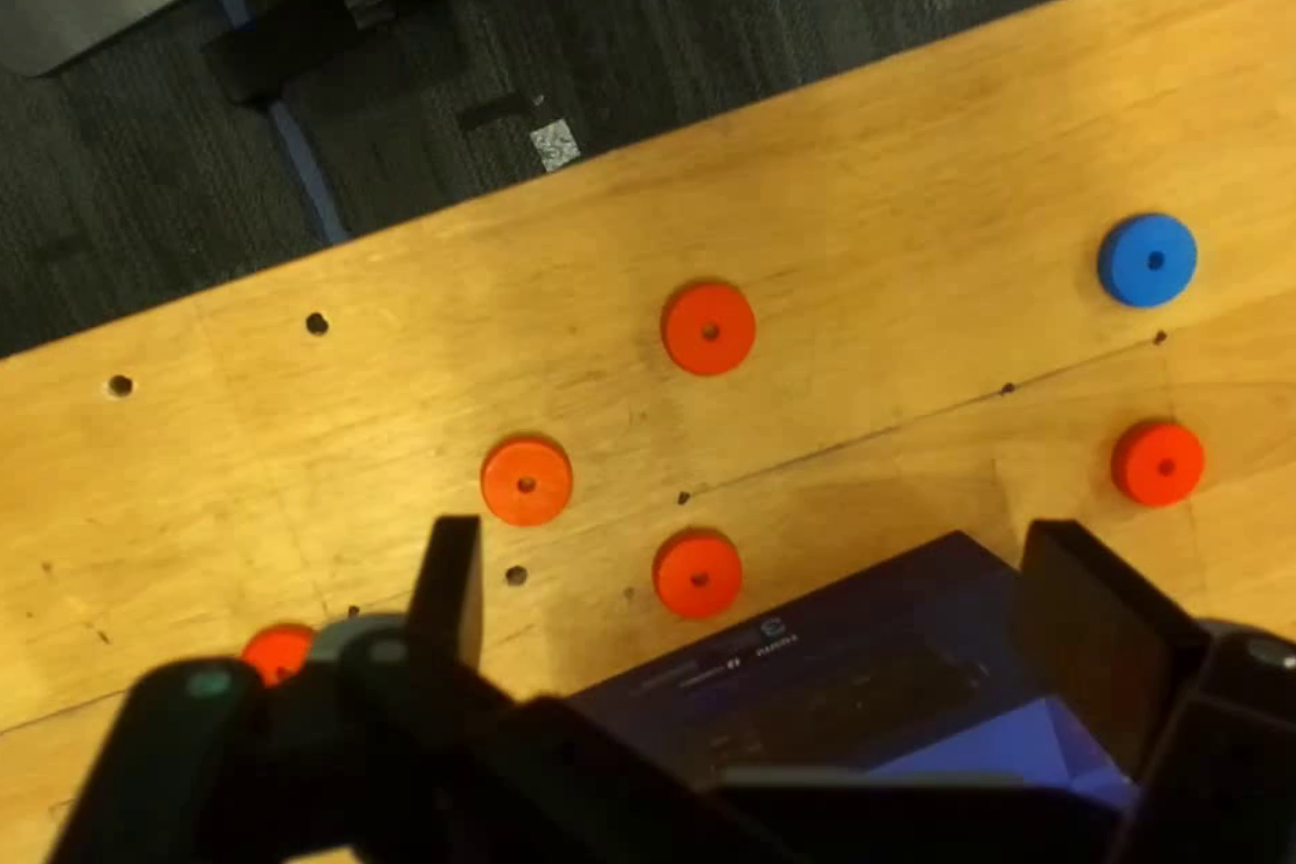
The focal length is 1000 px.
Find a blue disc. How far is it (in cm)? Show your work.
Pixel: (1150, 245)
Edges: (1099, 260), (1195, 260)
Apparent size = 1195 - 1099 = 96 px
Real size ≈ 3.9 cm
Distance from the camera = focal length × real size / apparent size = 1000 × 3.9 / 96 = 40.6 cm
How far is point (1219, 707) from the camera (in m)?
0.098
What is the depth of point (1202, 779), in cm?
8.7
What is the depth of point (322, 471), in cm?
40.4
